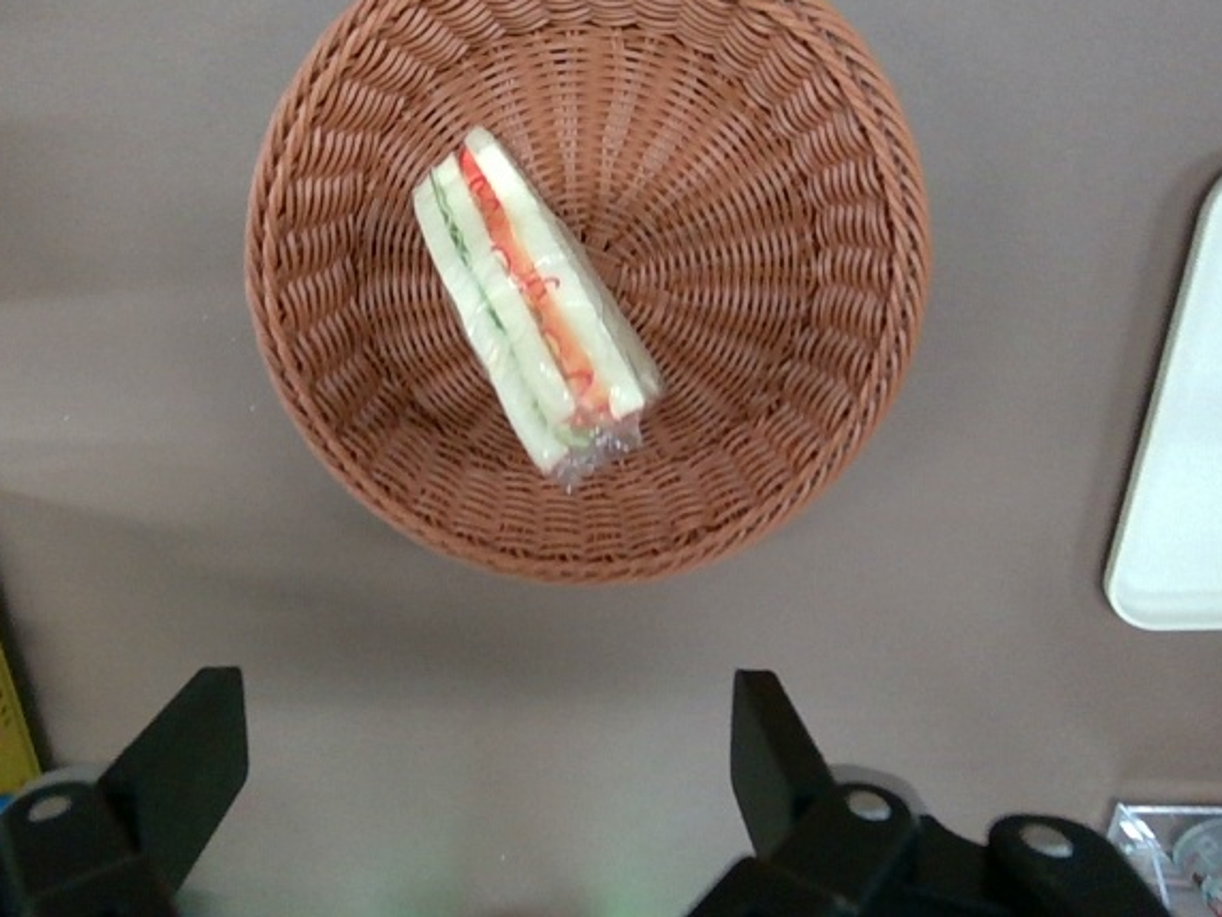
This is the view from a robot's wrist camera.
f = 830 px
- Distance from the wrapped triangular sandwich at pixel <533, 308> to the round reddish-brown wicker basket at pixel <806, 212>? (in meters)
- 0.149m.
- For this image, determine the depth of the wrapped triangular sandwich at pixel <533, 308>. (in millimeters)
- 318mm.
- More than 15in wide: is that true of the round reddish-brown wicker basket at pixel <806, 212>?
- No.
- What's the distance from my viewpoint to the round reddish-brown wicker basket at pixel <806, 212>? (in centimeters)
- 38.1cm.
